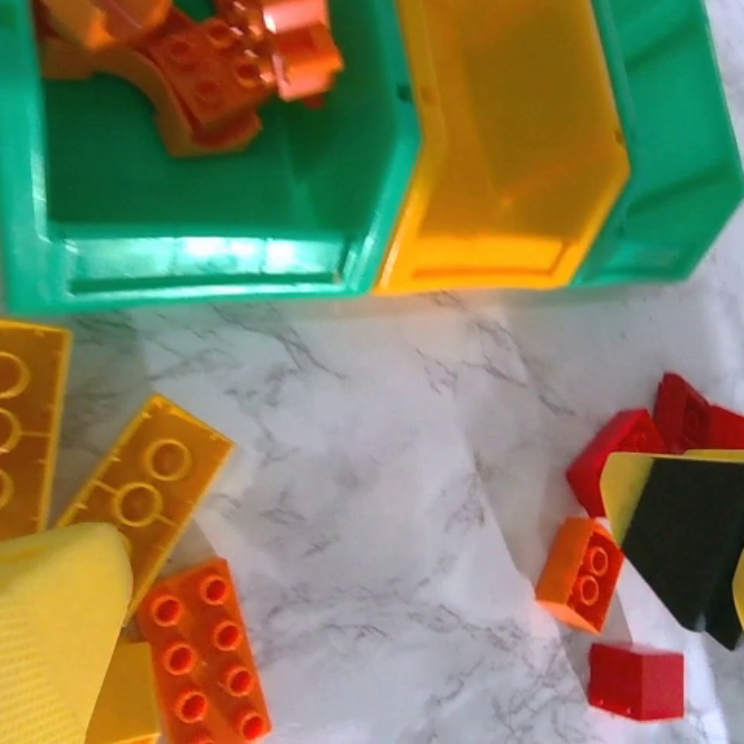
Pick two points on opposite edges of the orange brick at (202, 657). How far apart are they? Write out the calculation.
True size ≈ 3.2 cm
Edges: (153, 670), (250, 645)
Size in pixels = sqrt((250 - 153)^2 + (670 - 645)^2) = 100 px
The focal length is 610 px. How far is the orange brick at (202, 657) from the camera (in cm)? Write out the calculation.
Distance = focal length * true size / size in pixels = 610 * 3.2 / 100 = 19.5 cm
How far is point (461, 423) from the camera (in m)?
0.296
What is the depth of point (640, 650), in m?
0.315
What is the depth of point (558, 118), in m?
0.293
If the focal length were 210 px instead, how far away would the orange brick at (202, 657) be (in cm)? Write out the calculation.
Distance = focal length * true size / size in pixels = 210 * 3.2 / 100 = 6.7 cm
